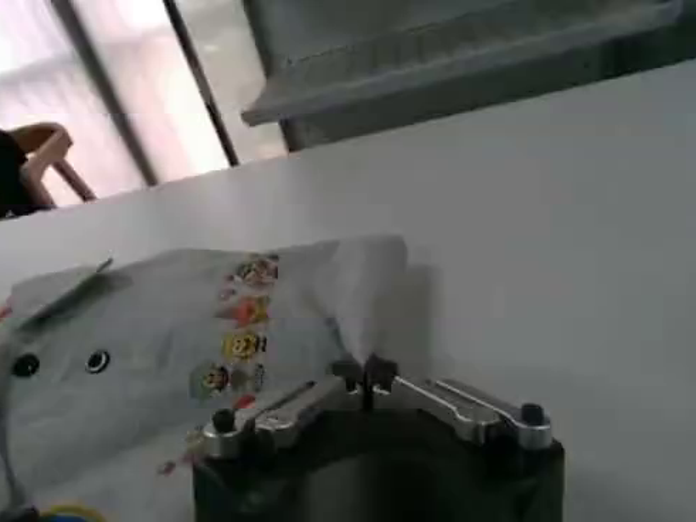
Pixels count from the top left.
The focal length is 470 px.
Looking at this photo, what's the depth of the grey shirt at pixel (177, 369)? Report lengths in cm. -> 25.7 cm
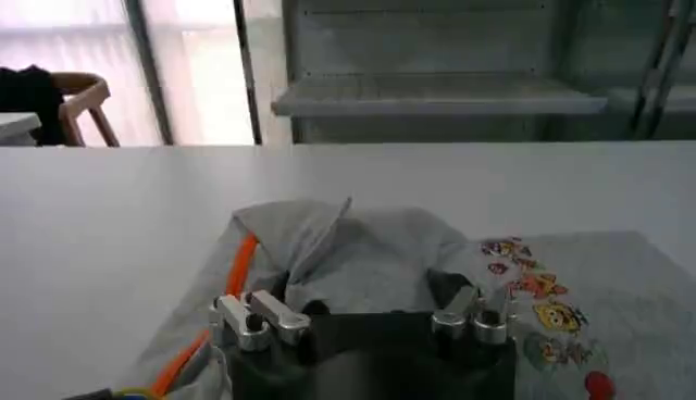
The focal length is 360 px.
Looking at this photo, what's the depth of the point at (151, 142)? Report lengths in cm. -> 177.9 cm
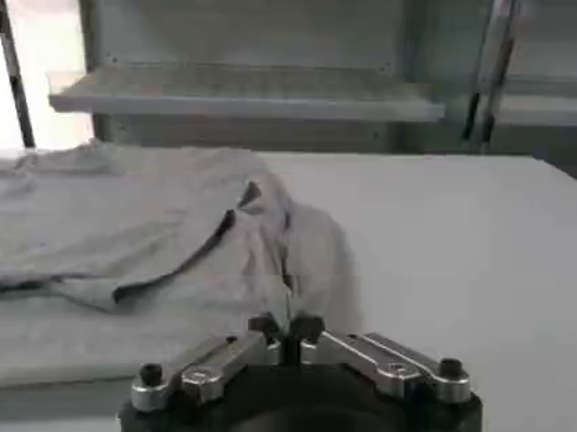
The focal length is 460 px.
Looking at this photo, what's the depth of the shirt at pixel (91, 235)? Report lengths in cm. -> 33.5 cm
